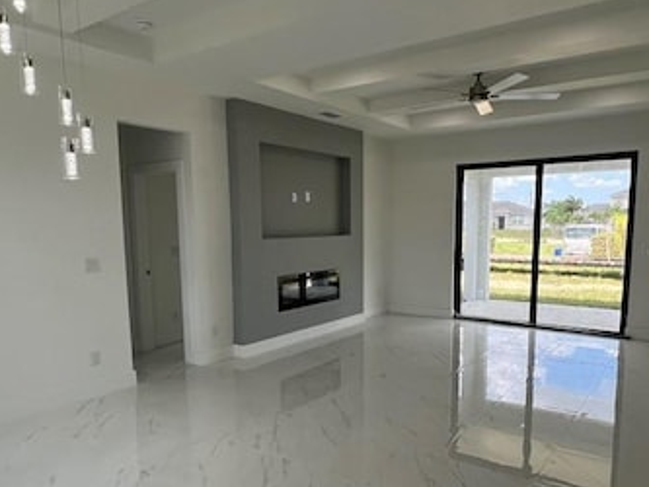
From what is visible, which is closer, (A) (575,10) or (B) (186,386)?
(A) (575,10)

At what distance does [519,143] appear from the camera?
7.08m

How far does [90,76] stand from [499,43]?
11.1ft

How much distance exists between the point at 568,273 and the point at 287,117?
15.1 ft

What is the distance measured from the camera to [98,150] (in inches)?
177

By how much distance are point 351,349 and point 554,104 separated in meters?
3.66

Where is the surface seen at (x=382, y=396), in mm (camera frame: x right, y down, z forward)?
(510, 1334, 4372)

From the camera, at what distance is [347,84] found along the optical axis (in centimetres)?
535

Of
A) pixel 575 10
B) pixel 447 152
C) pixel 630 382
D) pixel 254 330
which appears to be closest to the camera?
pixel 575 10

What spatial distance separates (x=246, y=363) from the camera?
5.52 meters

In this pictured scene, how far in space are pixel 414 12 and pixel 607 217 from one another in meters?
4.96

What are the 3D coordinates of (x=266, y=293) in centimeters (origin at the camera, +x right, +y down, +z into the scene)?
(-67, 60, 603)

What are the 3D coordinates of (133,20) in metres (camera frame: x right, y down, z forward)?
(-1.41, -1.63, 4.06)

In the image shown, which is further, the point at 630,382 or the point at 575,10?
the point at 630,382

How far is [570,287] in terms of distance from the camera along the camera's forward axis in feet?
25.3

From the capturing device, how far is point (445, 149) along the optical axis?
25.4ft

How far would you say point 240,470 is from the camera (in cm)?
308

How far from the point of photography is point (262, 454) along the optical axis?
10.8 ft

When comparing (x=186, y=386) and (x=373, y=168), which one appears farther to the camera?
(x=373, y=168)

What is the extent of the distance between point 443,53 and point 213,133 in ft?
7.97

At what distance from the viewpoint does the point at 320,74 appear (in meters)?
5.46

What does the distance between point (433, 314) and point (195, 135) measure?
4.50 m

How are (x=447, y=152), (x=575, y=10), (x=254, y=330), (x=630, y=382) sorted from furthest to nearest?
(x=447, y=152) → (x=254, y=330) → (x=630, y=382) → (x=575, y=10)
